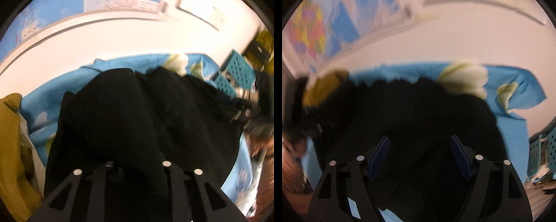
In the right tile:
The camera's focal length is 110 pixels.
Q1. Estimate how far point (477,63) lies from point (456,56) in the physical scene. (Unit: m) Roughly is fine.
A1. 0.05 meters

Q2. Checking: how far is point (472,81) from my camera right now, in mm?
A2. 202 millimeters

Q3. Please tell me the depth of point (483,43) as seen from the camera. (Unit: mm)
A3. 143 millimeters

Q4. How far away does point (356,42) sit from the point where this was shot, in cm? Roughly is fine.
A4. 21 centimeters

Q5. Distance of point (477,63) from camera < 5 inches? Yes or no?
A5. No

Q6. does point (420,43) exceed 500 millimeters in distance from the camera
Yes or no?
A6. No

